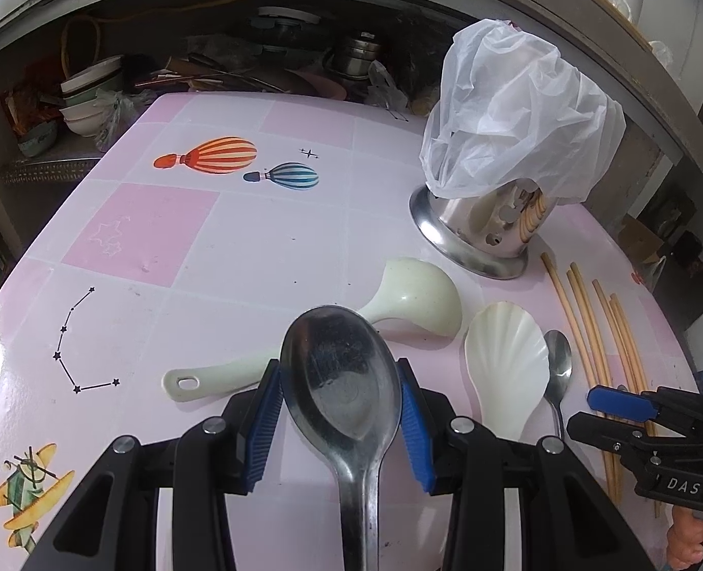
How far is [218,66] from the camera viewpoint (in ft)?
1.537

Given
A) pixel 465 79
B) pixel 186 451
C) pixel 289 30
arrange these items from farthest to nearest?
1. pixel 289 30
2. pixel 465 79
3. pixel 186 451

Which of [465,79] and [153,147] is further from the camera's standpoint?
[153,147]

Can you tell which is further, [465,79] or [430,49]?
[430,49]

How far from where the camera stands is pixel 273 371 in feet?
0.353

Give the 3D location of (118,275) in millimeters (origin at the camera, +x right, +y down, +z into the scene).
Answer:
(-142, -7, 152)

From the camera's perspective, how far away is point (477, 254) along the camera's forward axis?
0.222m

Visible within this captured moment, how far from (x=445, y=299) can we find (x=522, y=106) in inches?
4.71

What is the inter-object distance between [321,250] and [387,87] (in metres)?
0.465

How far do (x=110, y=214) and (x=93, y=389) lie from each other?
5.47 inches

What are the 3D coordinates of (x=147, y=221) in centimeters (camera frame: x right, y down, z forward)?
(-14.3, -4.6, 18.4)

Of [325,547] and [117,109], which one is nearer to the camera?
[325,547]

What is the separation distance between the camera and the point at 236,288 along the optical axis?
168 mm

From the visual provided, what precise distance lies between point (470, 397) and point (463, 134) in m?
0.157

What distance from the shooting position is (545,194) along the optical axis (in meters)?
0.155

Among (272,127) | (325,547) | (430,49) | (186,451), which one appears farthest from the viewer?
(430,49)

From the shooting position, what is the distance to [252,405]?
8.6 cm

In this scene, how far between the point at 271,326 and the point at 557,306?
0.228 meters

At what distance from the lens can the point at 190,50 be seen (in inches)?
19.44

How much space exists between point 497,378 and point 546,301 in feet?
0.342

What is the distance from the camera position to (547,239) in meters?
0.290

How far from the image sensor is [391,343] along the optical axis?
0.553 ft

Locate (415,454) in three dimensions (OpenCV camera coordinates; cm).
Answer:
(1.9, 4.9, 8.1)
